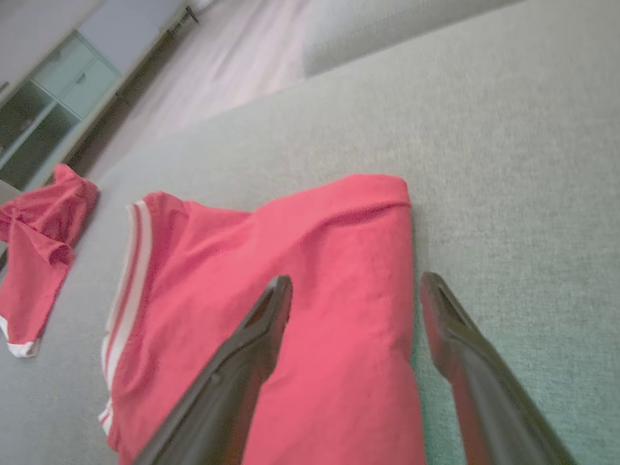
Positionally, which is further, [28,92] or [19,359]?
[28,92]

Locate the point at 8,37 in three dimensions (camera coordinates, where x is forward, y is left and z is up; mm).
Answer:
(2049, 1753, 1136)

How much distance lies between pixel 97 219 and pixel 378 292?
0.48 metres

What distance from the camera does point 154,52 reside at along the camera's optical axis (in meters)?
2.91

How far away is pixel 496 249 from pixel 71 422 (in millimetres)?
384

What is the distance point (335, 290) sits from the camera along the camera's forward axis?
0.17m

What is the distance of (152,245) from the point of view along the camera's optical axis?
248 millimetres

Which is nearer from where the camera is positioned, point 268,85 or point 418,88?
point 418,88

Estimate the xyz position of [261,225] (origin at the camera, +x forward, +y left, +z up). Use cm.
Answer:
(22.4, 3.2, 0.4)

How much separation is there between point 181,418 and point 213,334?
0.452 feet

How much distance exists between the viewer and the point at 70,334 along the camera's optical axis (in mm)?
360

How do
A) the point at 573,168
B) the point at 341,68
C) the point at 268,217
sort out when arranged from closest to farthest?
the point at 573,168 < the point at 268,217 < the point at 341,68

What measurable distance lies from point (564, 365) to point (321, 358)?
11.1 cm

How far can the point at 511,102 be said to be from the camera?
210mm

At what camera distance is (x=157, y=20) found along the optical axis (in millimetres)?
2556

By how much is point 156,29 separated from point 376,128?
2.91 metres

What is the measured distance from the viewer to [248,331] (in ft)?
0.28

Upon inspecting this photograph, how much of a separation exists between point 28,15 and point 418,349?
300.4cm

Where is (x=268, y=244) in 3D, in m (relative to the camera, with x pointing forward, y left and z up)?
(0.200, 0.025, -0.008)

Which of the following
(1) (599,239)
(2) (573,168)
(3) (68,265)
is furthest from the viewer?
(3) (68,265)

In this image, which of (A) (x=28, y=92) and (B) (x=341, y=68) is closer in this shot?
(B) (x=341, y=68)

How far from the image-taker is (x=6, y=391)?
0.40 m

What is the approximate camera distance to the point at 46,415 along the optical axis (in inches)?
12.76
